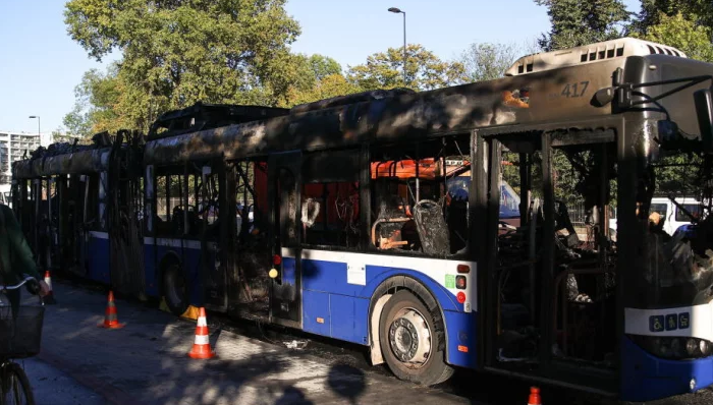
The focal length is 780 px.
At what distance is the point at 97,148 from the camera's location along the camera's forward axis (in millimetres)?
15570

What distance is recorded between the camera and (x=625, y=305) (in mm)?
5865

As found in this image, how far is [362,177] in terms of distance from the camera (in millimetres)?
8560

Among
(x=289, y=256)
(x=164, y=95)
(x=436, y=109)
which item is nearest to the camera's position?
(x=436, y=109)

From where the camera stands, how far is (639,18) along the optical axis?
38.8 m

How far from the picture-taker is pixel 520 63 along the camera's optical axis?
7265 millimetres

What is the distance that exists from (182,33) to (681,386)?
33.9 m

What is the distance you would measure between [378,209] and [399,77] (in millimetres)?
38409

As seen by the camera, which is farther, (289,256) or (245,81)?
(245,81)

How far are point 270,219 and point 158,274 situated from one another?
12.1ft

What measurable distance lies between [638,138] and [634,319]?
1349 mm

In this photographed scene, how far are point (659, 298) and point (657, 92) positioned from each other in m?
1.56

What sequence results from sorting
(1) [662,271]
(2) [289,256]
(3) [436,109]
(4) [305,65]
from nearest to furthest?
(1) [662,271], (3) [436,109], (2) [289,256], (4) [305,65]

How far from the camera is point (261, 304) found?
1067 centimetres

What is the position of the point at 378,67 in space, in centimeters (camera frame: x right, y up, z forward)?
(130, 796, 4661)

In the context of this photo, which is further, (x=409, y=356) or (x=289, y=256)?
(x=289, y=256)

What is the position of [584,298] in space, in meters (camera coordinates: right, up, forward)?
(1.98, -0.84, 6.77)

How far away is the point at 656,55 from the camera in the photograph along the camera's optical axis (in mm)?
6052

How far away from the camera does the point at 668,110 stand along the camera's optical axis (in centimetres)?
595

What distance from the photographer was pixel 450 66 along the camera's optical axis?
1834 inches

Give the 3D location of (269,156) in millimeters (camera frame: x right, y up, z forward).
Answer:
(-1114, 591, 10090)

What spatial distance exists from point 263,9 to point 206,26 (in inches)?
255
